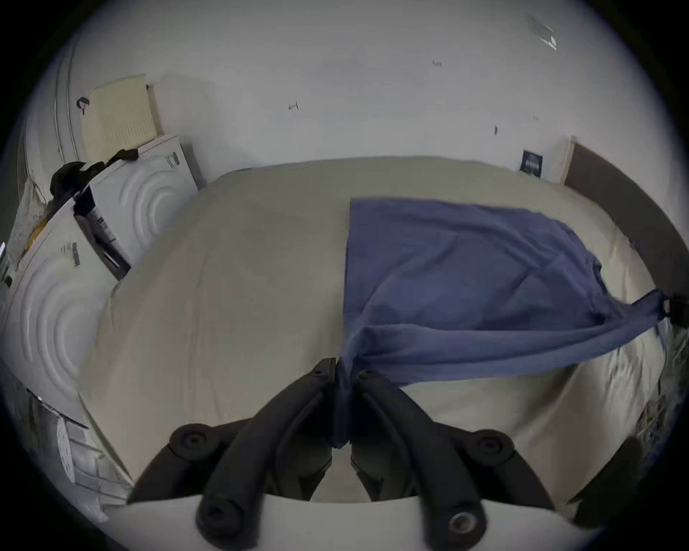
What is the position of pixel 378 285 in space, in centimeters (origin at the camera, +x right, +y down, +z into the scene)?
(4.2, 1.1, 25.4)

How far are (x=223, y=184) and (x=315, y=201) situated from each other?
1.818 ft

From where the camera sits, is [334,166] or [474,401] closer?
[474,401]

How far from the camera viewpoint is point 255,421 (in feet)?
0.180

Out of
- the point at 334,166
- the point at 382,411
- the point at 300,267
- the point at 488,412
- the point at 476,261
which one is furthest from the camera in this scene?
the point at 334,166

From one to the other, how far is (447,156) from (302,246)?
0.904 metres

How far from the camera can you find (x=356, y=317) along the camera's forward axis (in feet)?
0.772

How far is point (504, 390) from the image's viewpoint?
15.7 centimetres

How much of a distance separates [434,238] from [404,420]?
28.6 cm

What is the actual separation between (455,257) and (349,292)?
0.158 m

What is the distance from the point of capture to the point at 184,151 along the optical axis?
78.2 cm

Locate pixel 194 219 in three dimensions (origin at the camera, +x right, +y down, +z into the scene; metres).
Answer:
(-0.480, -0.184, 0.520)

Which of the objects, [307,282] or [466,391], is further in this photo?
[307,282]

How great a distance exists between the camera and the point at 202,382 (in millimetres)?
195

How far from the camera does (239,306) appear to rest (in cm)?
27.3

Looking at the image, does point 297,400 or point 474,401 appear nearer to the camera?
point 297,400

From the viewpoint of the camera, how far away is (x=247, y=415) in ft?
0.562

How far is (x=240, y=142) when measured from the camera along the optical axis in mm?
798

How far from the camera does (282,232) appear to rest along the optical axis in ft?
1.266

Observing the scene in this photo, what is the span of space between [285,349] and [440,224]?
0.309 metres

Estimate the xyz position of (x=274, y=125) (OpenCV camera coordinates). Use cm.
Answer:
(-33.1, -70.9, 74.7)

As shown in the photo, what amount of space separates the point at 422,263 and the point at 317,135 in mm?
856

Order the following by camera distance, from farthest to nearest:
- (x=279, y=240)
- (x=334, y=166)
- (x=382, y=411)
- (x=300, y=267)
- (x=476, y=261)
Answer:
(x=334, y=166) > (x=279, y=240) > (x=300, y=267) > (x=476, y=261) > (x=382, y=411)
